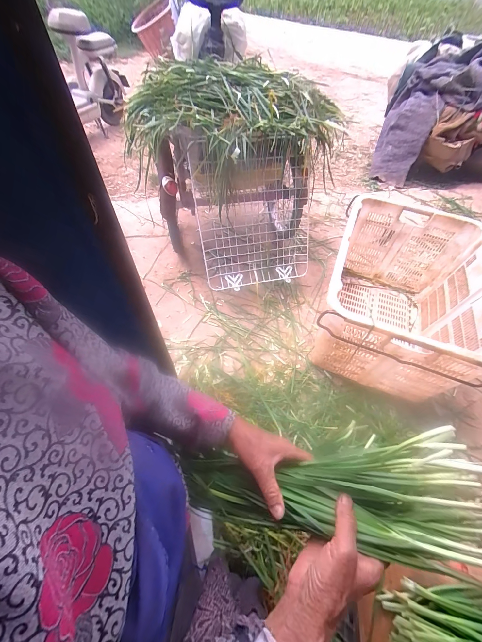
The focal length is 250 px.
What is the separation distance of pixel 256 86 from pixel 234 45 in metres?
0.393

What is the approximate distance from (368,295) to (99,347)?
124.2 cm

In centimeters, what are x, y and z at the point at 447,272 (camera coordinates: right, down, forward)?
(87.6, -20.3, 107.7)

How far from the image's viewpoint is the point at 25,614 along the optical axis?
5.70 inches

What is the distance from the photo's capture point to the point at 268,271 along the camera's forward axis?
1.111m

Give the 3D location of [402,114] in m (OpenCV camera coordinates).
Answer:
(1.225, -1.567, 1.934)

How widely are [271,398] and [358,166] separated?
2.399m

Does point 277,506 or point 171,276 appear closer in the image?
point 277,506

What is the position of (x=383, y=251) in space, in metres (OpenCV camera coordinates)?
(0.689, -0.336, 1.232)

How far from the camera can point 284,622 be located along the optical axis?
246 millimetres

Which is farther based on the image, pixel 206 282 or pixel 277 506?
pixel 206 282

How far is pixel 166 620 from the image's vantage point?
0.264 m

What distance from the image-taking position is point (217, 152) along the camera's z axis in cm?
82.5

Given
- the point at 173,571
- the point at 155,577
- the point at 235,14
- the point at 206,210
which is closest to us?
the point at 155,577

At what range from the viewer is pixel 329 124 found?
2.947 feet

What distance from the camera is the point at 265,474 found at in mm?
339

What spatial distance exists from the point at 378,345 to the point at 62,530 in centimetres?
75.7

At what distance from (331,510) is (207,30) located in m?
1.501

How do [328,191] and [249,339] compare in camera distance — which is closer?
[249,339]

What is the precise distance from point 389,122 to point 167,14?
69.33 inches

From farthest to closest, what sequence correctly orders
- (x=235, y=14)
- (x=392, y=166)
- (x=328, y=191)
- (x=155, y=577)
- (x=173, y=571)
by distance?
(x=392, y=166), (x=328, y=191), (x=235, y=14), (x=173, y=571), (x=155, y=577)

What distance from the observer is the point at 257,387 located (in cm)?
88.9

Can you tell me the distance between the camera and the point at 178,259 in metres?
1.326
